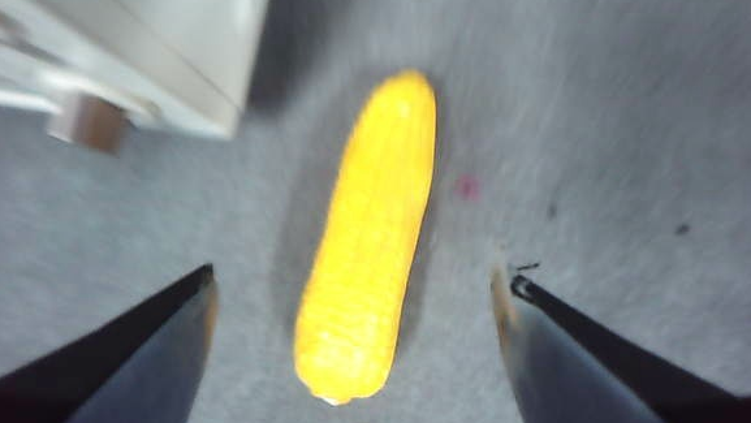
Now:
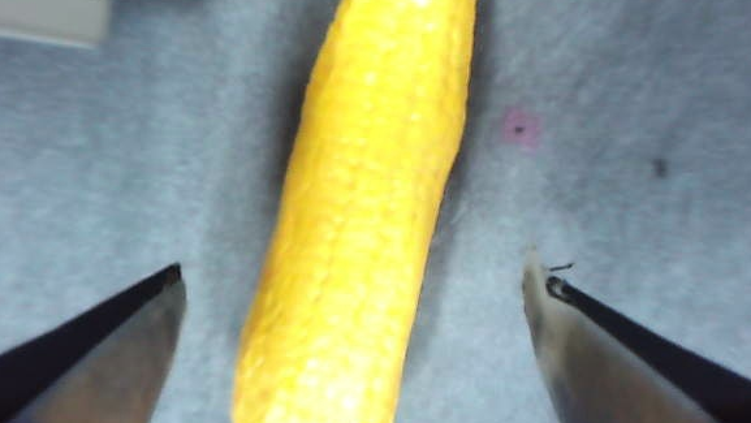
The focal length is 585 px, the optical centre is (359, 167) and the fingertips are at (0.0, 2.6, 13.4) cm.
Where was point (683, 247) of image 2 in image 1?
[572, 259]
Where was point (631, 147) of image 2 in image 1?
[534, 198]
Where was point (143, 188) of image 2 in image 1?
[234, 227]
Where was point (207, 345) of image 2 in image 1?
[270, 332]
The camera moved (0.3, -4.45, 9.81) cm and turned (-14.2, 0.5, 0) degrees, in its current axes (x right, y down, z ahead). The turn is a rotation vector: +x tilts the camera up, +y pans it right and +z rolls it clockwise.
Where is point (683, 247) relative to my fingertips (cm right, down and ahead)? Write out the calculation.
Match in image 1: (572, 259)
Lens distortion: small
Corrected for the turn = (572, 259) rotated by (14.2, -0.5, 0) degrees = (565, 113)
Parallax in y = 113 − 247 = -134 px
Pixels from centre = 113 − 167 = -54 px
Depth = (focal length × move down − pixels from centre × move ahead) ÷ parallax = (585 × (-4.45) − (-54) × 9.81) ÷ (-134) = (-2603.25 − (-529.74)) ÷ (-134) = -2073.51 ÷ (-134) = 15.5 cm
Right of the camera = (x − centre x) × depth ÷ focal length = (683 − 359) × 15.5 ÷ 585 = 8.6 cm
Down from the camera = (y − centre y) × depth ÷ focal length = (247 − 167) × 15.5 ÷ 585 = 2.1 cm
From the fingertips = (right, down, depth) − fingertips = (8.6, 2.1, 15.5) − (0.0, 2.6, 13.4) = (8.6, -0.5, 2.1) cm
Between the fingers? no
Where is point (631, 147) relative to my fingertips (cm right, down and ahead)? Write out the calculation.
Match in image 1: (534, 198)
Lens distortion: small
Corrected for the turn = (534, 198) rotated by (14.2, -0.5, 0) degrees = (531, 52)
Parallax in x = 531 − 631 = -100 px
Pixels from centre = 531 − 359 = 172 px
Depth = (focal length × move right − pixels from centre × move ahead) ÷ parallax = (585 × 0.3 − 172 × 9.81) ÷ (-100) = (175.5 − 1687.32) ÷ (-100) = -1511.82 ÷ (-100) = 15.1 cm
Right of the camera = (x − centre x) × depth ÷ focal length = (631 − 359) × 15.1 ÷ 585 = 7.0 cm
Down from the camera = (y − centre y) × depth ÷ focal length = (147 − 167) × 15.1 ÷ 585 = -0.5 cm
From the fingertips = (right, down, depth) − fingertips = (7.0, -0.5, 15.1) − (0.0, 2.6, 13.4) = (7.0, -3.1, 1.7) cm
Between the fingers? no
